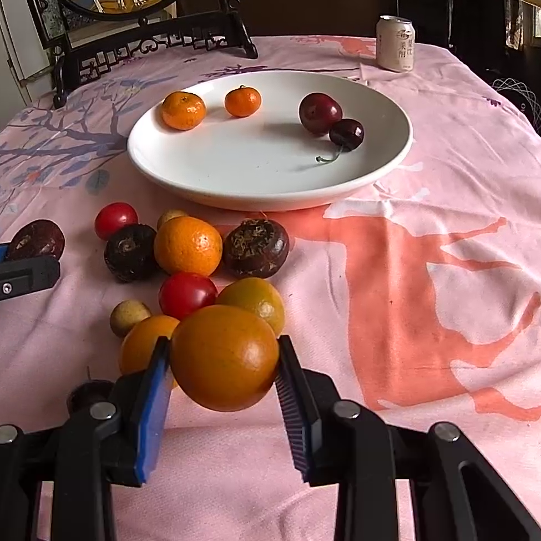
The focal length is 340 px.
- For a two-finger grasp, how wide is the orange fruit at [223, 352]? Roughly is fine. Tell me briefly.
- The orange fruit at [223, 352] is approximately 3 centimetres in width.
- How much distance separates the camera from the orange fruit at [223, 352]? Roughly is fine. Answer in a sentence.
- The scene depth at the orange fruit at [223, 352] is 10 centimetres.
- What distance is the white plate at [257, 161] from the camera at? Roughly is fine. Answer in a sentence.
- Along the camera's viewing axis, the white plate at [257, 161] is 28 centimetres out.
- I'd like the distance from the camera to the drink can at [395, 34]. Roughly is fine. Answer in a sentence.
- The range from the camera to the drink can at [395, 34] is 39 centimetres.
